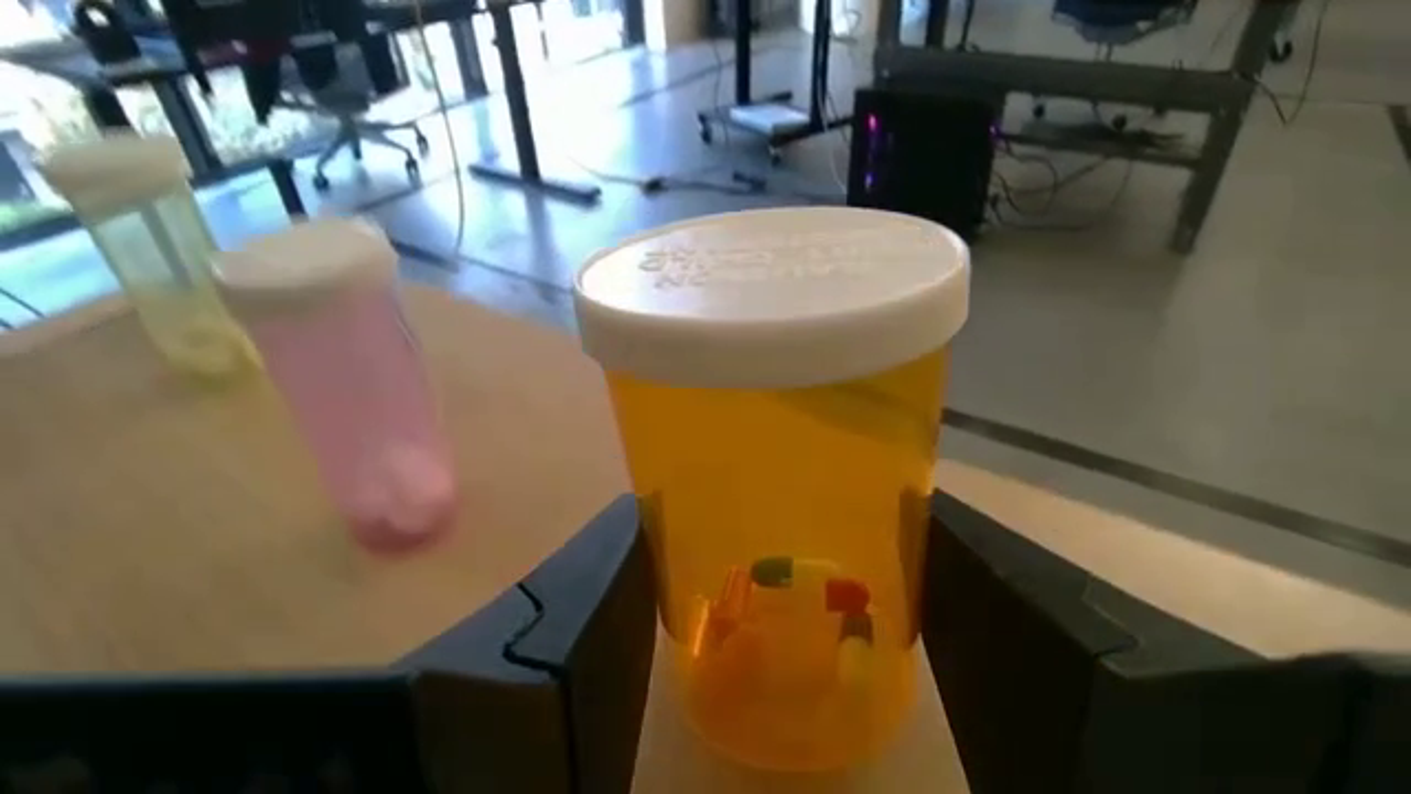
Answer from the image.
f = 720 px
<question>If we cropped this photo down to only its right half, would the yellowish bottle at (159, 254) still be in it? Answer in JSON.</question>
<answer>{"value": "no"}</answer>
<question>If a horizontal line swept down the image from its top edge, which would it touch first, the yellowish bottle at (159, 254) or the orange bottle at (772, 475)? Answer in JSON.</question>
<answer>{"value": "the yellowish bottle"}</answer>
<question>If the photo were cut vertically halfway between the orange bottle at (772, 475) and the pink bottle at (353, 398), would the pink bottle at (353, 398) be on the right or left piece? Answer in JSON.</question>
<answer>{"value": "left"}</answer>
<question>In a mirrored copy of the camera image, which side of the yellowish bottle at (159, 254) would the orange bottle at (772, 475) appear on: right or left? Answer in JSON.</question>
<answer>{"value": "left"}</answer>
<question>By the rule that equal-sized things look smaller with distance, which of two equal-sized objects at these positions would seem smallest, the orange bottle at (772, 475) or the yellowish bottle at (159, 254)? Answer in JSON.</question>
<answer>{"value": "the yellowish bottle"}</answer>
